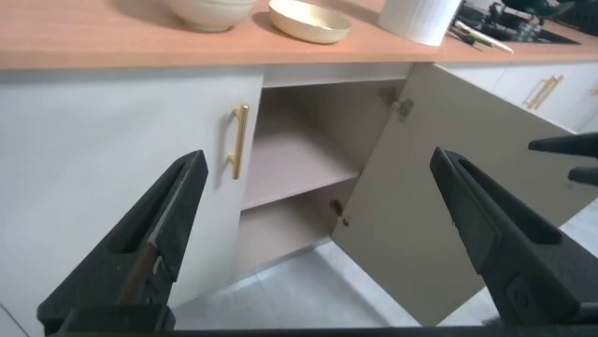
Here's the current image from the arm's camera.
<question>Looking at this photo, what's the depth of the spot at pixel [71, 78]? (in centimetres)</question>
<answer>About 30.0 centimetres.</answer>
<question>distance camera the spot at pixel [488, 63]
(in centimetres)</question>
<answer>The spot at pixel [488, 63] sits about 78.1 centimetres away.</answer>
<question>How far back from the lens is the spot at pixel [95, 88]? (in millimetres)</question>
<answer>About 319 millimetres from the camera.</answer>
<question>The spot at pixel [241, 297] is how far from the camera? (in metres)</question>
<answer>0.926 metres from the camera.</answer>
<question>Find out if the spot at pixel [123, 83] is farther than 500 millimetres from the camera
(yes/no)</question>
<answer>no</answer>
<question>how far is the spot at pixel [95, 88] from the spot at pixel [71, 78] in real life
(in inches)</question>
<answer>About 0.9 inches.</answer>
